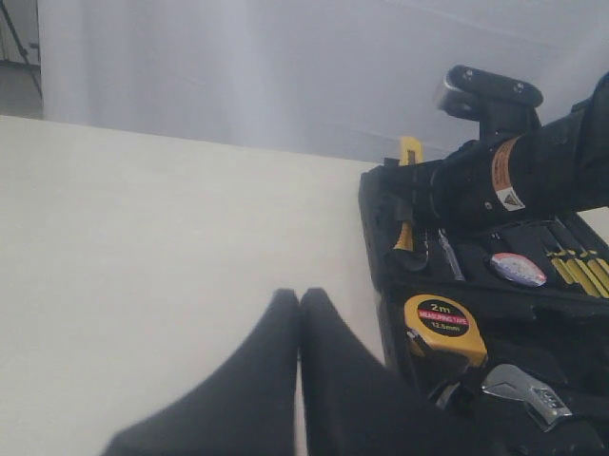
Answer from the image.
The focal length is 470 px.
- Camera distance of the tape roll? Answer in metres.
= 0.46
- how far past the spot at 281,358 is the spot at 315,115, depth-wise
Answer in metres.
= 0.90
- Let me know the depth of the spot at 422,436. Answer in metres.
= 0.07
